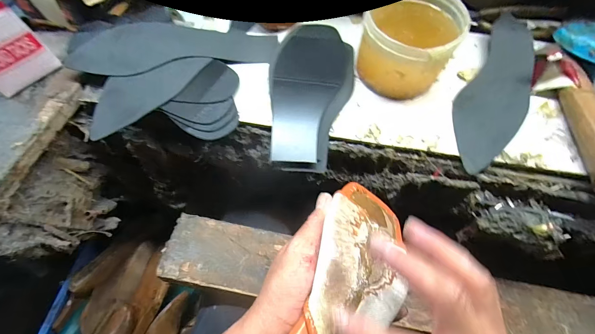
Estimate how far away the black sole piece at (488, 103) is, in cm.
34.2
